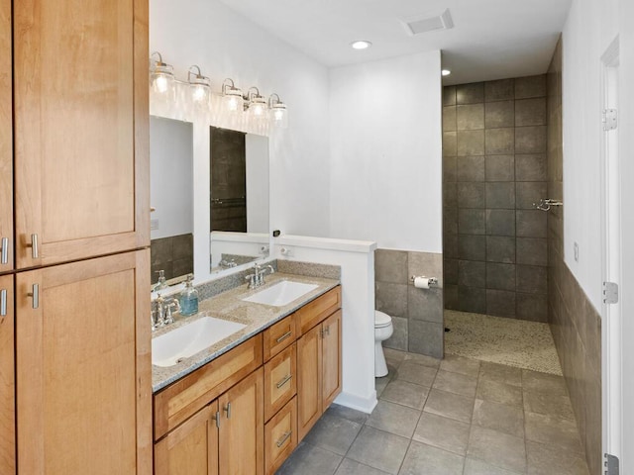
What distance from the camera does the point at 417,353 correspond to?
11.4ft

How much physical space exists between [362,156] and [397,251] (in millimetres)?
922

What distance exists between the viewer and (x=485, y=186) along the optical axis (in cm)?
440

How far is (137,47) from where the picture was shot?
43.8 inches

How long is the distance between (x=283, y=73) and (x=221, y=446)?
2534mm

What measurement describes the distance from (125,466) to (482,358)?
9.91 feet

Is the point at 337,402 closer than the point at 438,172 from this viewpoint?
Yes

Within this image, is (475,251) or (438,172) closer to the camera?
(438,172)

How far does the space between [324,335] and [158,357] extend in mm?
975

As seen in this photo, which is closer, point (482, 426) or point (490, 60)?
point (482, 426)

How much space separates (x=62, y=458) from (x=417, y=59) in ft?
11.3

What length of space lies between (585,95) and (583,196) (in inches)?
21.1

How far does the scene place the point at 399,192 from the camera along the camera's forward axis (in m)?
3.48

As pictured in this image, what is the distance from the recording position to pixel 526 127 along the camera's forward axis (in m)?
4.15

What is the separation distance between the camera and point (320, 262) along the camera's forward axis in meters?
2.69

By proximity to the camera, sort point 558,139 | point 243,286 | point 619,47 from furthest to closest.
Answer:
point 558,139
point 243,286
point 619,47

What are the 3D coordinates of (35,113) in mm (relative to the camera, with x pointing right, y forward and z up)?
(-619, 872, 273)

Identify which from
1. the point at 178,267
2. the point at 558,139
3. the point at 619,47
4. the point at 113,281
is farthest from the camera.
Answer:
the point at 558,139

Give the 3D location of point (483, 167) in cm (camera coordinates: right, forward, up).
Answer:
(184, 438, 77)

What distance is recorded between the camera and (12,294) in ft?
2.79

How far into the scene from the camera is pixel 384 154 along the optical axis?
3520 millimetres

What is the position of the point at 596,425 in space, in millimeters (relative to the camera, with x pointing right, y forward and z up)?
(1317, 1867, -883)

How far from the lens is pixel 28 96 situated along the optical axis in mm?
858
